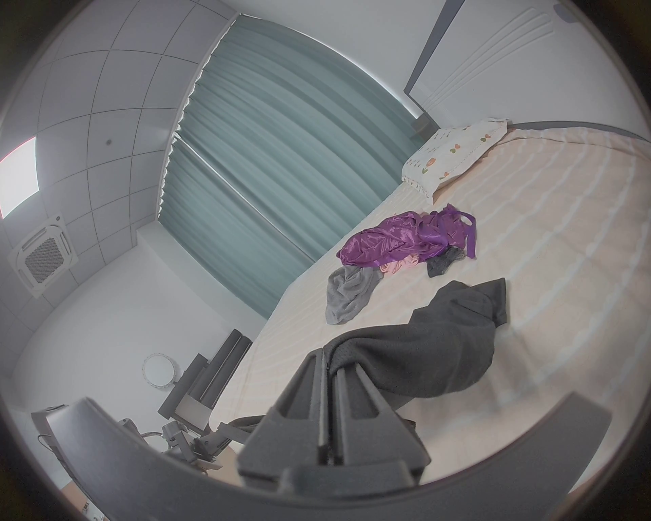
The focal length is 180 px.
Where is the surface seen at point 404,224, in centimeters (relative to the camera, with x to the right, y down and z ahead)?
(21.9, -10.2, 45.5)

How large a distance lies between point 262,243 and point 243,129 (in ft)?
4.207

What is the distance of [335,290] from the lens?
20.69 inches

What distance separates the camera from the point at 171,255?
2309mm

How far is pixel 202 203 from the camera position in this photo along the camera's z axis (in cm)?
197.0

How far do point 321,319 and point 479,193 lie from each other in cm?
67.2

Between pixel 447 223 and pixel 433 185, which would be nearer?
pixel 447 223

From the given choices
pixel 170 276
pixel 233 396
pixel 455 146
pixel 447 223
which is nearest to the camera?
pixel 447 223

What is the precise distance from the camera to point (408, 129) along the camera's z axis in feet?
3.800

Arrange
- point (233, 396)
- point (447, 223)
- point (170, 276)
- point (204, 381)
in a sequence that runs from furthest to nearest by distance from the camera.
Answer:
point (170, 276), point (204, 381), point (233, 396), point (447, 223)

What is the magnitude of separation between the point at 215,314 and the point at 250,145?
2.408 metres

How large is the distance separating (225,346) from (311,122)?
2.986m

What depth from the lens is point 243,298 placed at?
108.74 inches

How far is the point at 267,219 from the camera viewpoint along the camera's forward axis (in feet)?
6.153

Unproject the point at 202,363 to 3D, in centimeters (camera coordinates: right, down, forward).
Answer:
(-166.8, 138.4, 186.9)

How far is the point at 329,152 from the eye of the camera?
1394 mm

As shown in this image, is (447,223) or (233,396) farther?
(233,396)

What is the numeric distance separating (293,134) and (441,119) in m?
1.203

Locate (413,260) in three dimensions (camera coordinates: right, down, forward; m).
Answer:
(0.237, -0.001, 0.442)

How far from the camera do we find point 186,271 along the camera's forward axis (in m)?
2.395

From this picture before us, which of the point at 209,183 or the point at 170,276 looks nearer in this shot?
the point at 209,183

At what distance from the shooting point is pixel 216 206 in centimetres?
193.9

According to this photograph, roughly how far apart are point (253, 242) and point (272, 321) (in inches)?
46.08
